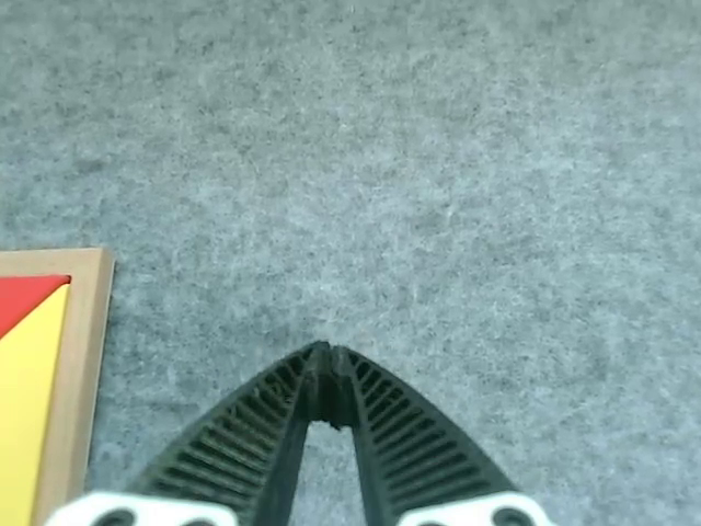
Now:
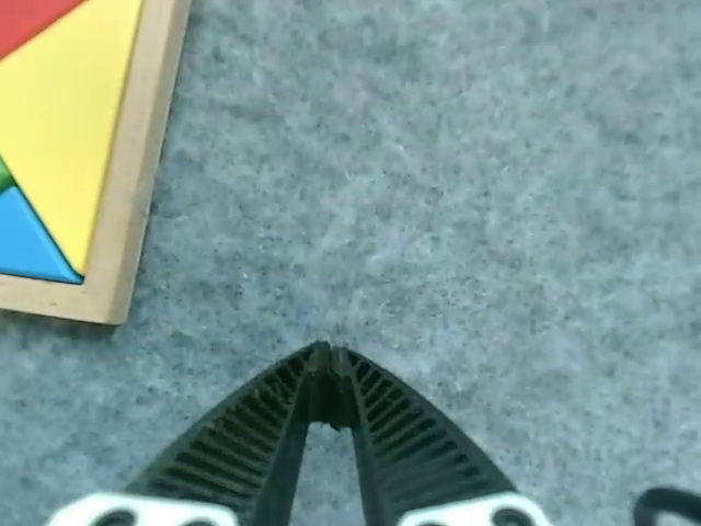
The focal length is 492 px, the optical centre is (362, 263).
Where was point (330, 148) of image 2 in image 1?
hidden
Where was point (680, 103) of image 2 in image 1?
[541, 344]
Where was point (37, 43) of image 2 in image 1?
out of view
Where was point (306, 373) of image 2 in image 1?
on the gripper
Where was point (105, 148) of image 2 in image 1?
[36, 470]
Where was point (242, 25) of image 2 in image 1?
[156, 322]
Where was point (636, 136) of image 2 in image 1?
[509, 381]
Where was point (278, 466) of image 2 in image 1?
on the gripper
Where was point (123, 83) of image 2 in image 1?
[49, 405]
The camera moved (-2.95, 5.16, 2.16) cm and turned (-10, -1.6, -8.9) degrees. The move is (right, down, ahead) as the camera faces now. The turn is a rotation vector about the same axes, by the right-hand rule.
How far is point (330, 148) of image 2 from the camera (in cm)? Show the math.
In image 1: hidden, so can't triangulate
Depth ≈ 14.2 cm
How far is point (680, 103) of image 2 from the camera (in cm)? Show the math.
In image 1: (541, 344)
Lens distortion: small
With the camera's turn undone = (541, 344) rotated by (10, 1.6, 8.9) degrees = (545, 286)
Shift in y = 286 - 103 = 183 px
Pixels from centre = 286 - 263 = 23 px
Depth = (focal length · move down - pixels from centre · move ahead) / shift = (492 · 5.16 - 23 · 2.16) / 183 = (2538.72 - 49.68) / 183 = 2489.04 / 183 = 13.6 cm
